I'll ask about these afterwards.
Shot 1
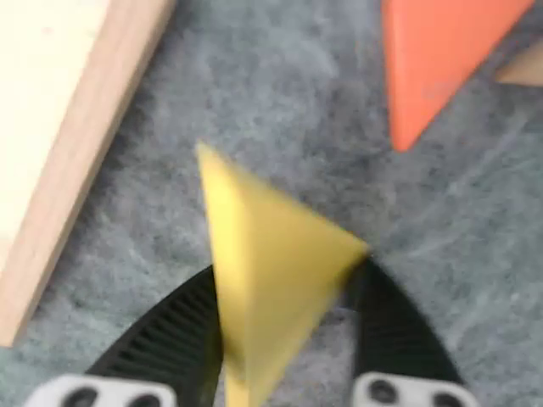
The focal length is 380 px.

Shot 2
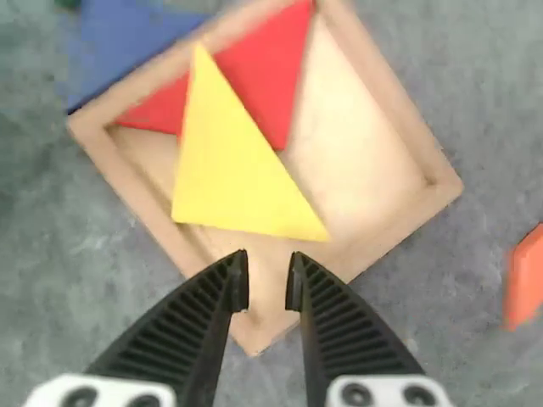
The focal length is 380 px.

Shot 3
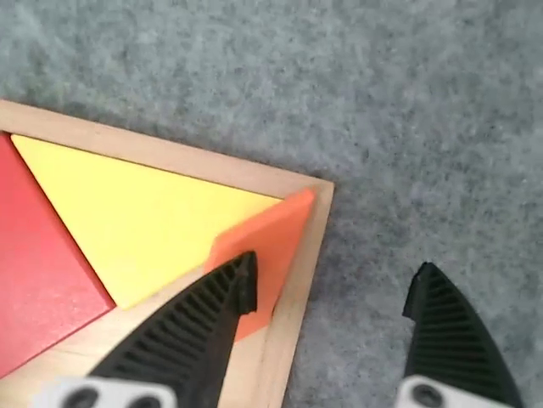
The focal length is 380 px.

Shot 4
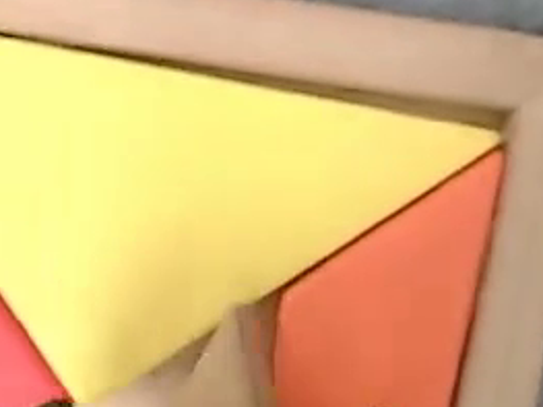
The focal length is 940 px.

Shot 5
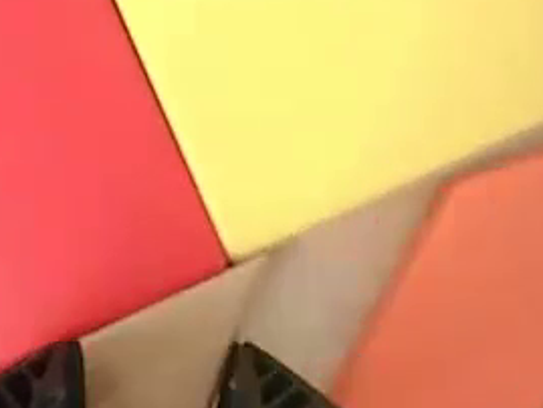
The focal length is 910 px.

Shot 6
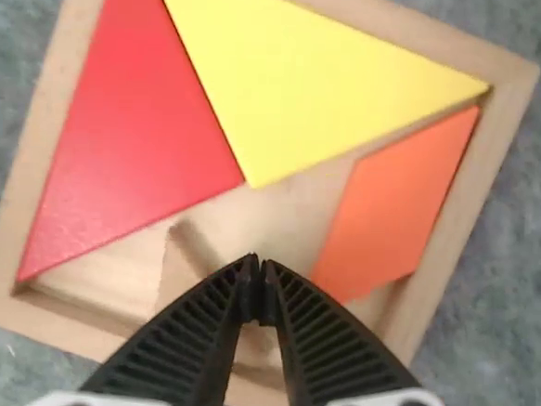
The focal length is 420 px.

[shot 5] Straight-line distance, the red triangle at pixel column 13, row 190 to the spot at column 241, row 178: 0.03 m.
